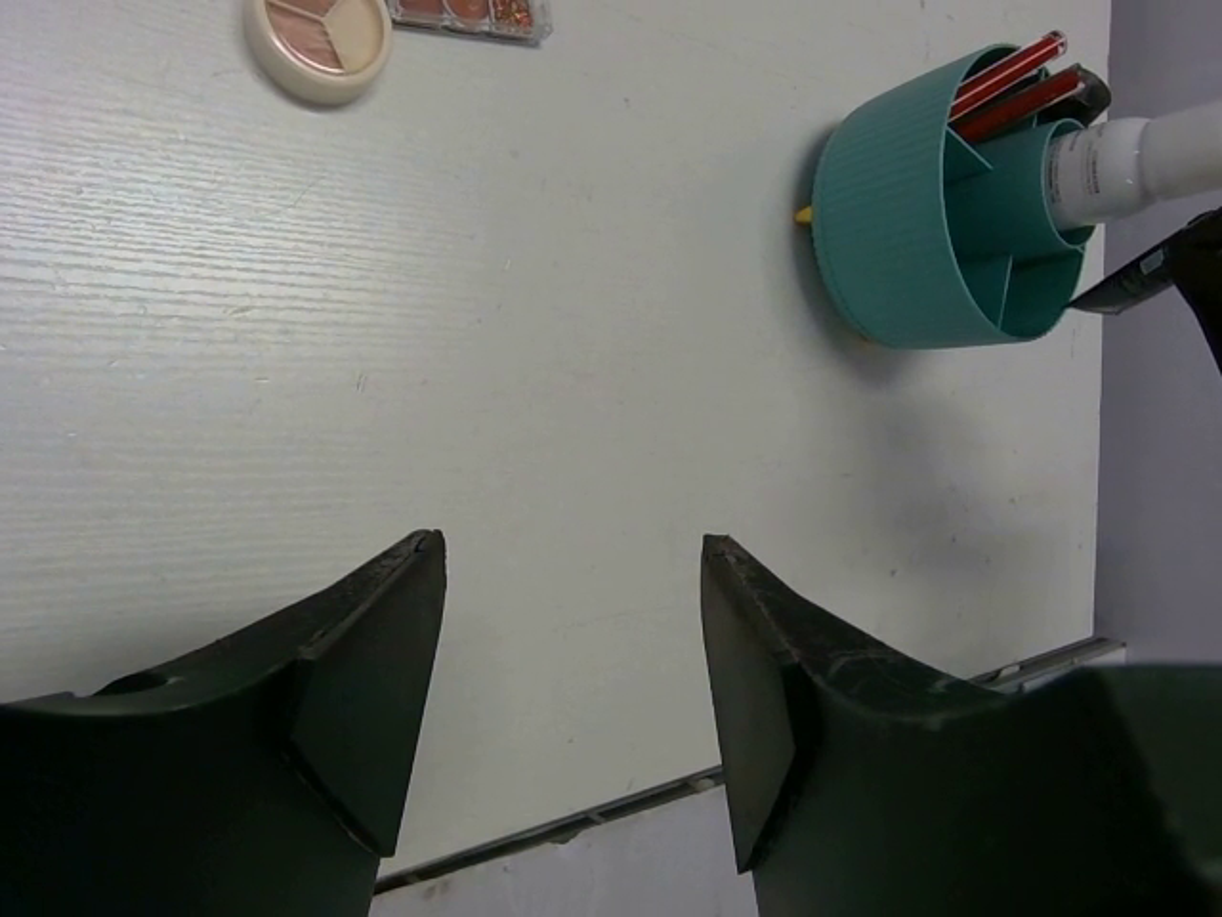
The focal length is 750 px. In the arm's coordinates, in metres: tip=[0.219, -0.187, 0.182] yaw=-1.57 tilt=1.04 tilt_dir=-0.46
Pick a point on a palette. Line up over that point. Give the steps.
Palette: pixel (527, 29)
Where the gripper would land: (320, 508)
Gap right in the image ≈ 0.083 m
Gap up in the image ≈ 0.205 m
Image right, in the arm's axes = (cos(yaw), sin(yaw)) = (cos(-1.57), sin(-1.57)) = (0.001, -1.000)
Image up, in the arm's axes = (-sin(yaw), cos(yaw)) = (1.000, 0.001)
Move = gap right × image right + gap up × image up = 0.083 × (0.001, -1.000) + 0.205 × (1.000, 0.001) = (0.205, -0.083) m
New position = tip + move = (0.219, -0.187) + (0.205, -0.083) = (0.424, -0.270) m
Length of the move = √(0.205² + (-0.083)²) = 0.221 m
Lined up already (within 0.02 m)? 0.221 ≥ 0.02, so no
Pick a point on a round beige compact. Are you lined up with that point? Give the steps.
Round beige compact: pixel (325, 48)
Where the gripper would land: (320, 508)
Gap right in the image ≈ -0.005 m
Gap up in the image ≈ 0.166 m
Image right, in the arm's axes = (cos(yaw), sin(yaw)) = (cos(-1.57), sin(-1.57)) = (0.001, -1.000)
Image up, in the arm's axes = (-sin(yaw), cos(yaw)) = (1.000, 0.001)
Move = gap right × image right + gap up × image up = -0.005 × (0.001, -1.000) + 0.166 × (1.000, 0.001) = (0.166, 0.005) m
New position = tip + move = (0.219, -0.187) + (0.166, 0.005) = (0.385, -0.182) m
Length of the move = √(0.166² + 0.005²) = 0.166 m
Lined up (within 0.02 m)? 0.166 ≥ 0.02, so no
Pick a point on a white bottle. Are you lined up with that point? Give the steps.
White bottle: pixel (1110, 170)
Where the gripper would land: (320, 508)
Gap right in the image ≈ 0.294 m
Gap up in the image ≈ 0.146 m
Image right, in the arm's axes = (cos(yaw), sin(yaw)) = (cos(-1.57), sin(-1.57)) = (0.001, -1.000)
Image up, in the arm's axes = (-sin(yaw), cos(yaw)) = (1.000, 0.001)
Move = gap right × image right + gap up × image up = 0.294 × (0.001, -1.000) + 0.146 × (1.000, 0.001) = (0.146, -0.294) m
New position = tip + move = (0.219, -0.187) + (0.146, -0.294) = (0.365, -0.481) m
Length of the move = √(0.146² + (-0.294)²) = 0.328 m
Lined up (within 0.02 m)? 0.328 ≥ 0.02, so no
